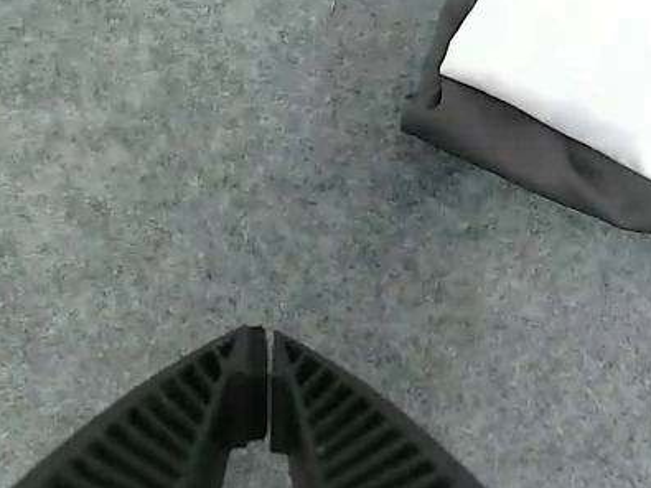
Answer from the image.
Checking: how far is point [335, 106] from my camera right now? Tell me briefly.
The camera is 302 mm from point [335, 106].

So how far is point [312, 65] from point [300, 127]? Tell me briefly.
I'd say 29 mm.

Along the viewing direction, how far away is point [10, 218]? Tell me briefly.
Roughly 276 mm.

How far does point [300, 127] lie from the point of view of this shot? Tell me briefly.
I'd say 298 mm.

